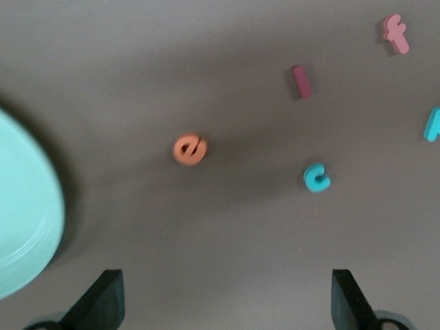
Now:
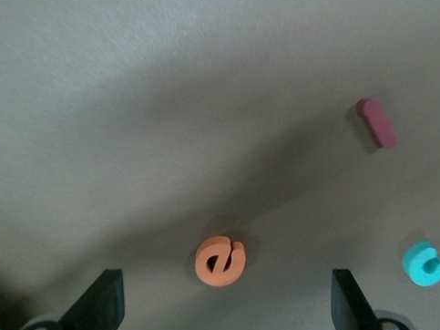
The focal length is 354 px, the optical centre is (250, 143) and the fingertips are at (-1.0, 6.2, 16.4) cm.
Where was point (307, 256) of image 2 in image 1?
[245, 158]
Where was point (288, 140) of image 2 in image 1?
[245, 82]
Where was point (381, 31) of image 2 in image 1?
[314, 25]
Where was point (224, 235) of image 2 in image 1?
[195, 133]
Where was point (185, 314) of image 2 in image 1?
[161, 179]
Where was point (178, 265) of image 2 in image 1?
[163, 146]
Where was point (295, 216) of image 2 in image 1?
[241, 131]
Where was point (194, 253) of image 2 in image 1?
[175, 140]
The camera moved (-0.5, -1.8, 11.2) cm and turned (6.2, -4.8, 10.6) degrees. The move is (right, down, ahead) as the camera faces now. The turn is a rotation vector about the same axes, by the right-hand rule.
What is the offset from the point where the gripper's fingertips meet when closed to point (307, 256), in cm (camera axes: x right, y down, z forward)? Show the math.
In image 1: (245, 158)
Lens distortion: small
Without the rotation = (245, 158) rotated by (-6.2, 4.8, -10.6) degrees = (281, 195)
Disparity in y = 195 − 256 = -61 px
Pixels from centre = 195 − 143 = 52 px
Depth = (focal length × move down − pixels from centre × move ahead) / disparity = (354 × (-1.8) − 52 × 11.2) / (-61) = (-637.2 − 582.4) / (-61) = -1219.6 / (-61) = 20.0 cm
Right of the camera = (x − centre x) × depth / focal length = (307 − 250) × 20.0 / 354 = 3.2 cm
Down from the camera = (y − centre y) × depth / focal length = (256 − 143) × 20.0 / 354 = 6.4 cm
Offset = (right, down, depth) − fingertips = (3.2, 6.4, 20.0) − (-1.0, 6.2, 16.4) = (4.2, 0.2, 3.6) cm
Between the fingers? no
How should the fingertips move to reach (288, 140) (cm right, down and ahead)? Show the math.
In image 1: (245, 82)
Lens distortion: small
Without the rotation = (245, 82) rotated by (-6.2, 4.8, -10.6) degrees = (267, 120)
Disparity in x = 267 − 288 = -21 px
Pixels from centre = 267 − 250 = 17 px
Depth = (focal length × move right − pixels from centre × move ahead) / disparity = (354 × (-0.5) − 17 × 11.2) / (-21) = (-177 − 190.4) / (-21) = -367.4 / (-21) = 17.5 cm
Right of the camera = (x − centre x) × depth / focal length = (288 − 250) × 17.5 / 354 = 1.9 cm
Down from the camera = (y − centre y) × depth / focal length = (140 − 143) × 17.5 / 354 = -0.1 cm
Offset = (right, down, depth) − fingertips = (1.9, -0.1, 17.5) − (-1.0, 6.2, 16.4) = (2.9, -6.3, 1.1) cm
Between the fingers? no
